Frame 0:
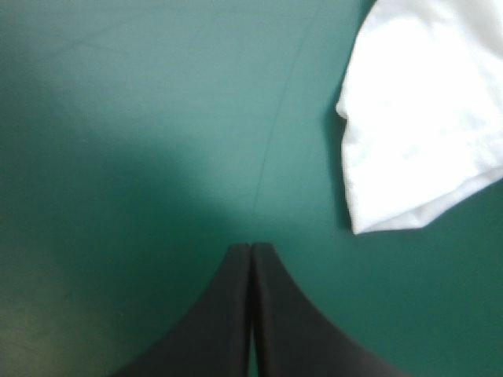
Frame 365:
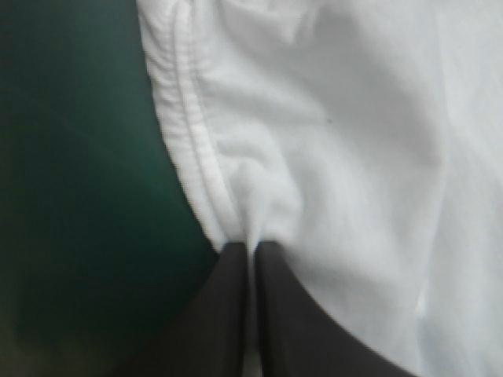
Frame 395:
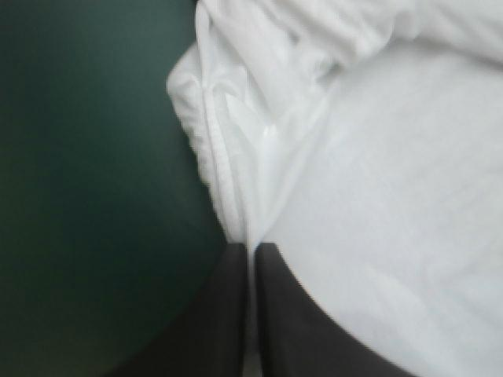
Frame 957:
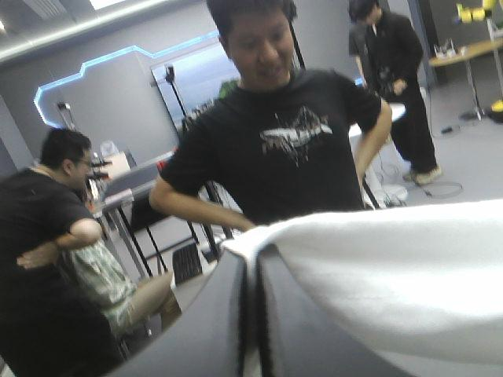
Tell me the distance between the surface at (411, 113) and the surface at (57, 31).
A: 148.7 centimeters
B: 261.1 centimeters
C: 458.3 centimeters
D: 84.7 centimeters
C

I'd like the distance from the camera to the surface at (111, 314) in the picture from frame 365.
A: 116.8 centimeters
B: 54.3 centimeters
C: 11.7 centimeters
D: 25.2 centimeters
C

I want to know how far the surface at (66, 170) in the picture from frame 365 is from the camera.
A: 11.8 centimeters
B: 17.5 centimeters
A

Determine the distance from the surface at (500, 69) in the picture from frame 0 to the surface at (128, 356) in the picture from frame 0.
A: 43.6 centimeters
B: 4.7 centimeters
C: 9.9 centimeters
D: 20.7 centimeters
D

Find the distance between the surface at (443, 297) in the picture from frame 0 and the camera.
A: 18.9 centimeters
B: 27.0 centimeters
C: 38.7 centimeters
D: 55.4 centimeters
A

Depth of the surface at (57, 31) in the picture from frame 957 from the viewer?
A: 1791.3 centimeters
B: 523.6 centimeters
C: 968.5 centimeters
B

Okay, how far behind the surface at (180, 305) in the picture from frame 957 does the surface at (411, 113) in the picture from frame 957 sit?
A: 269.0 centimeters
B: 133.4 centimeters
B

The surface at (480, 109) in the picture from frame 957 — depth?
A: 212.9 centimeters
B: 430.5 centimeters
B

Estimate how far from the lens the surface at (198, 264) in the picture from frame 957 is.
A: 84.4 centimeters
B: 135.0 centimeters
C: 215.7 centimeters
C

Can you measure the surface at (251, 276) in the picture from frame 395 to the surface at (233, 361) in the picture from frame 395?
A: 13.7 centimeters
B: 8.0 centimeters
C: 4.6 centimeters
C

